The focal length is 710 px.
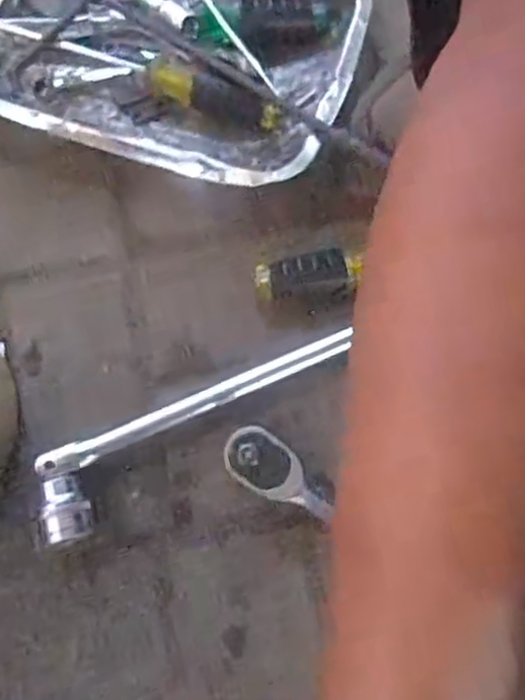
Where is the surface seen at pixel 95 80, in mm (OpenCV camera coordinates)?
(-136, -220, 574)

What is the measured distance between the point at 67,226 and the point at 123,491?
21.2 centimetres

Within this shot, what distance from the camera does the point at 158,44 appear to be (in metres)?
0.575

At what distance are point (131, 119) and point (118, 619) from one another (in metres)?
0.379

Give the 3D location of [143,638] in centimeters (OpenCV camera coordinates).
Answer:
(-8.3, 20.2, 50.8)

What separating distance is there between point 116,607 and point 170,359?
0.591 feet

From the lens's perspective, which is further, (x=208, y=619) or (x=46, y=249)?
(x=46, y=249)

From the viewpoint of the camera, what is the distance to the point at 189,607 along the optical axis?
1.666ft

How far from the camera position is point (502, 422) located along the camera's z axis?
0.598 feet

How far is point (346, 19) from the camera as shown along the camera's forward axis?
0.551 meters

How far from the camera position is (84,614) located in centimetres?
51.5

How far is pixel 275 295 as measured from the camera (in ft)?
1.717

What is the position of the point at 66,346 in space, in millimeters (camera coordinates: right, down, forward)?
(-148, -3, 542)

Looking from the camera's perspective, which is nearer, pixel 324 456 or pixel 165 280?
pixel 324 456

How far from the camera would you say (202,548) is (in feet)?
1.681

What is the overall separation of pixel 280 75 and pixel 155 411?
0.286 metres

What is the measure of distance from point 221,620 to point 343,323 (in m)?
0.225

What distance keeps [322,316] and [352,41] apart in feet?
0.699

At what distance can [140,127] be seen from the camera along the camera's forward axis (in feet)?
1.849

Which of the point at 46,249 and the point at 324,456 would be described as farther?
the point at 46,249

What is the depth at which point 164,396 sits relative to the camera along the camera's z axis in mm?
521
